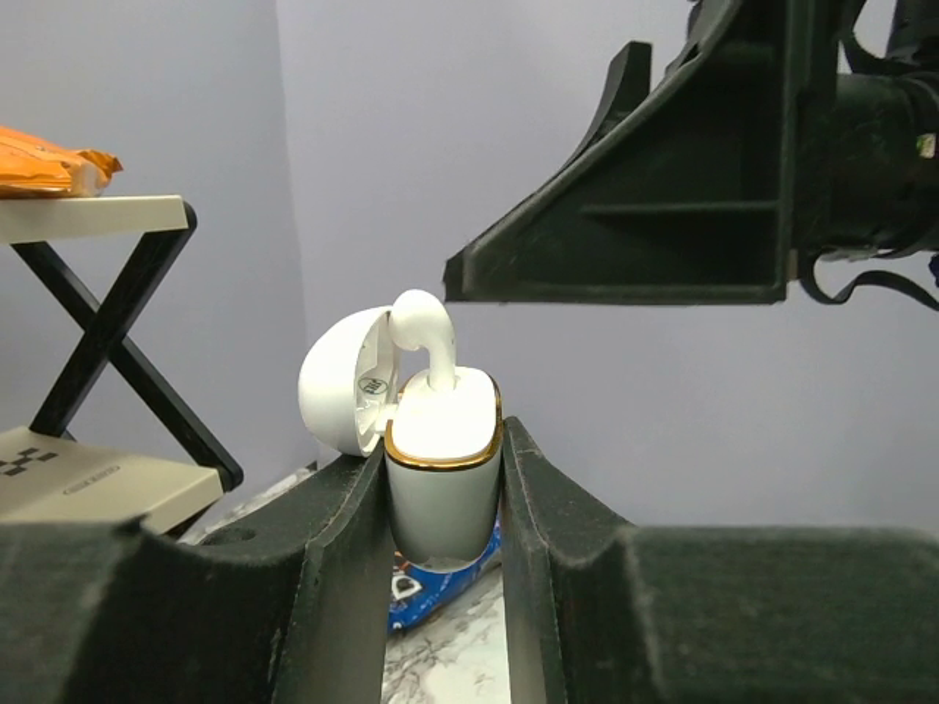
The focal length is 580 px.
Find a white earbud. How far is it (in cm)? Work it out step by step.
Position in the image: (418, 321)
Endpoints: (398, 299), (454, 367)
Apparent span = sqrt((454 - 398)^2 + (367 - 299)^2) = 88 px
True span: about 2.1 cm
Depth = focal length * true span / apparent span = 580 * 2.1 / 88 = 13.8 cm
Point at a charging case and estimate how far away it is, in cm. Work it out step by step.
Position in the image: (442, 436)
Endpoints: (339, 321), (492, 527)
Apparent span = sqrt((492 - 339)^2 + (527 - 321)^2) = 257 px
True span: about 5.1 cm
Depth = focal length * true span / apparent span = 580 * 5.1 / 257 = 11.5 cm
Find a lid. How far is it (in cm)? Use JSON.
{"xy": [346, 387], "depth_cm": 10.1}
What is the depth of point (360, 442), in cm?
10.6
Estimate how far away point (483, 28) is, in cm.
67.4
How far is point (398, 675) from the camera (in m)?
0.538
